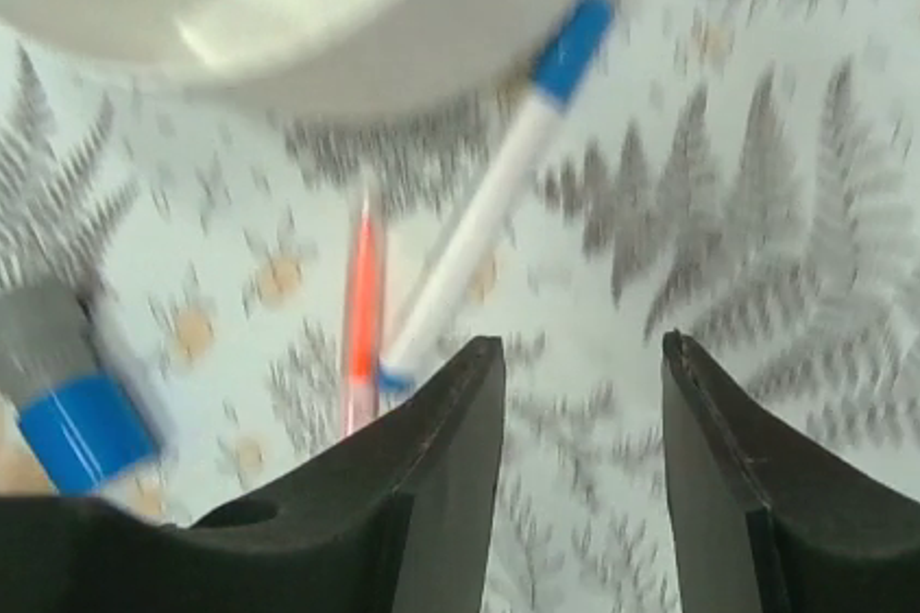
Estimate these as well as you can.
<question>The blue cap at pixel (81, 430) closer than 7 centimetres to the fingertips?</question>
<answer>no</answer>
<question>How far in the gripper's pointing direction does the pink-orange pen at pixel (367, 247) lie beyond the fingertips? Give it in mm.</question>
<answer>~75 millimetres</answer>
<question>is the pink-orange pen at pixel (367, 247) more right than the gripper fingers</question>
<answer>no</answer>
